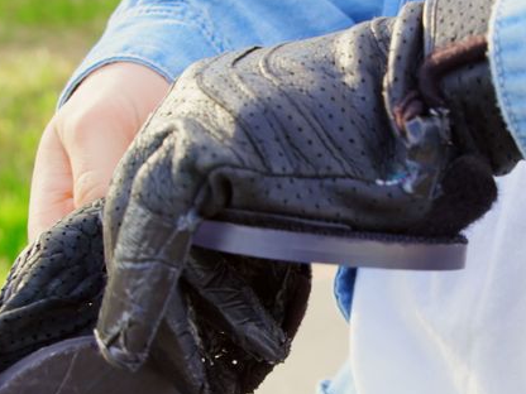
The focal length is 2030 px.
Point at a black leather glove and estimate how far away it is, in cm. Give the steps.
Location: (310, 152)
Endpoints: (109, 250), (486, 62)
Apparent size = √((486 − 109)² + (250 − 62)²) = 421 px
Actual size ≈ 16.2 cm
Distance from the camera = focal length × actual size / apparent size = 2030 × 16.2 / 421 = 78.1 cm
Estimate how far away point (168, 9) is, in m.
1.030
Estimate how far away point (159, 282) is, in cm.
76.4
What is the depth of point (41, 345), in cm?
88.5
